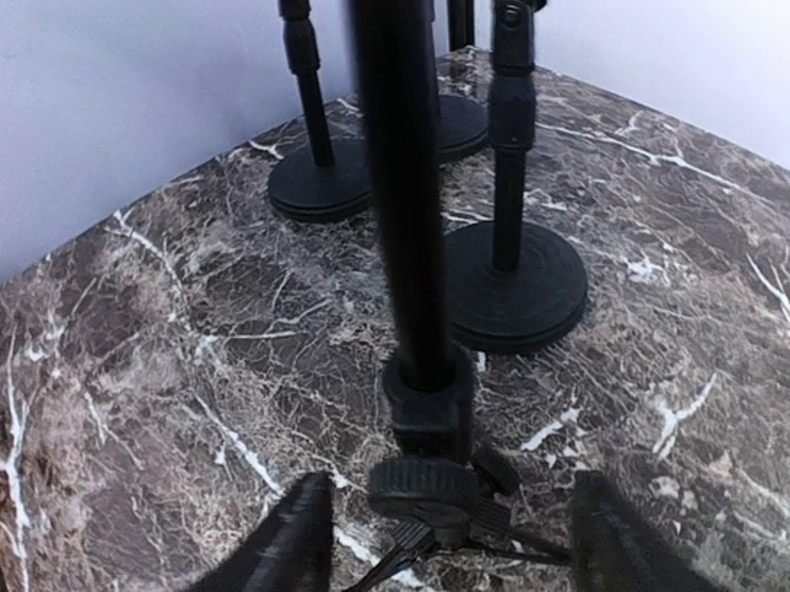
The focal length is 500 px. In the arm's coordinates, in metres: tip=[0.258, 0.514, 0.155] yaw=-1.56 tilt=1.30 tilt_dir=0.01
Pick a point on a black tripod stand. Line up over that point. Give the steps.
Black tripod stand: at (413, 231)
Where the gripper would land: (452, 497)
Gap right in the picture ≈ -0.005 m
Gap up in the picture ≈ 0.018 m
Picture right, in the arm's axes = (cos(yaw), sin(yaw)) = (cos(-1.56), sin(-1.56)) = (0.011, -1.000)
Picture up, in the arm's axes = (-sin(yaw), cos(yaw)) = (1.000, 0.011)
Move = gap right × picture right + gap up × picture up = -0.005 × (0.011, -1.000) + 0.018 × (1.000, 0.011) = (0.018, 0.005) m
Goal = tip + move = (0.258, 0.514) + (0.018, 0.005) = (0.276, 0.519) m
Length of the move = √(0.018² + 0.005²) = 0.019 m
Lined up to begin with (within 0.02 m)? 0.019 < 0.02, so yes
